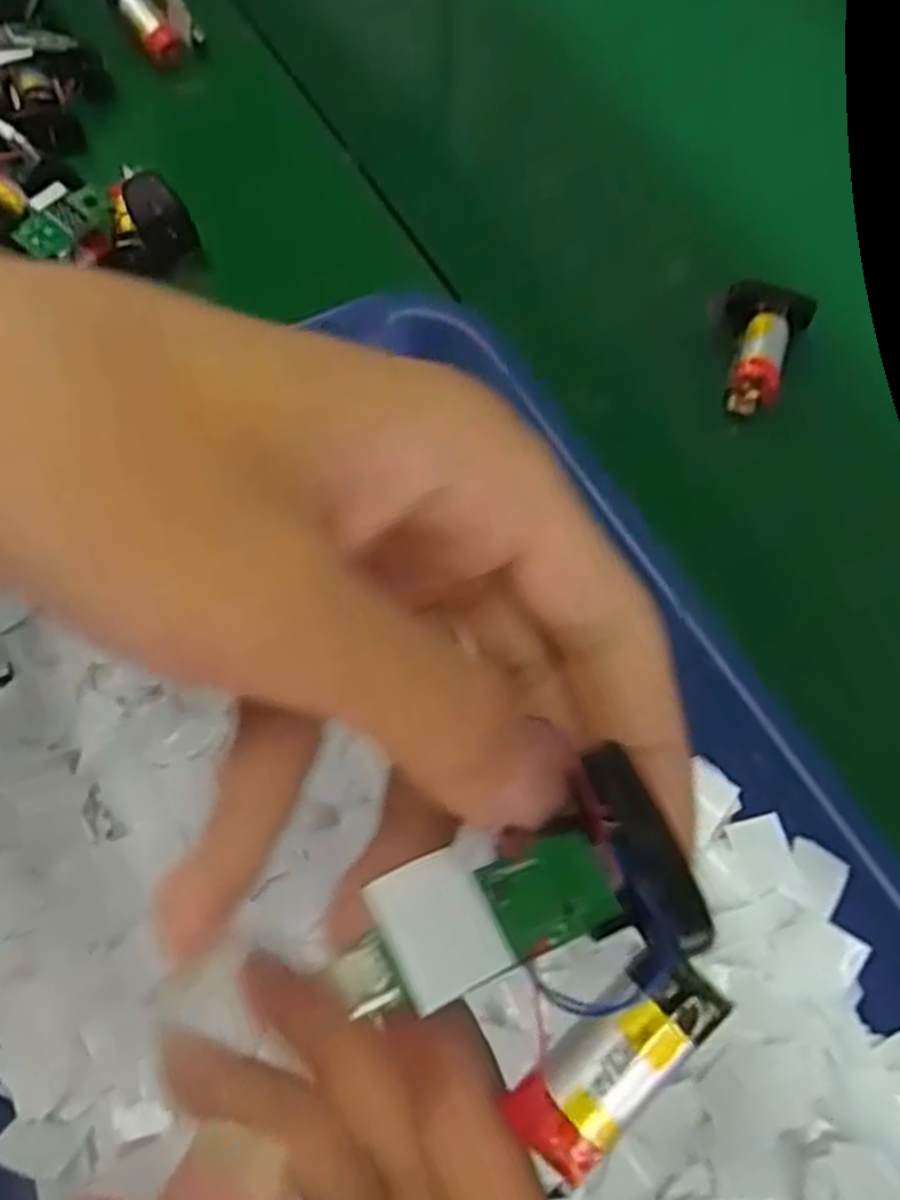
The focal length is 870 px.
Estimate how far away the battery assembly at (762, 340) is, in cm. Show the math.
Edge pixels: (788, 288), (729, 416)
Actual span ≈ 5.4 cm
Span in the image = √((788 - 729)² + (416 - 288)²) = 141 px
Depth = focal length × actual span / span in the image = 870 × 5.4 / 141 = 33.3 cm
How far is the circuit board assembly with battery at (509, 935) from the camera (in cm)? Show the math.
Edge pixels: (612, 742), (360, 1020)
Actual span ≈ 5.7 cm
Span in the image = √((612 - 360)² + (1020 - 742)²) = 375 px
Depth = focal length × actual span / span in the image = 870 × 5.7 / 375 = 13.2 cm
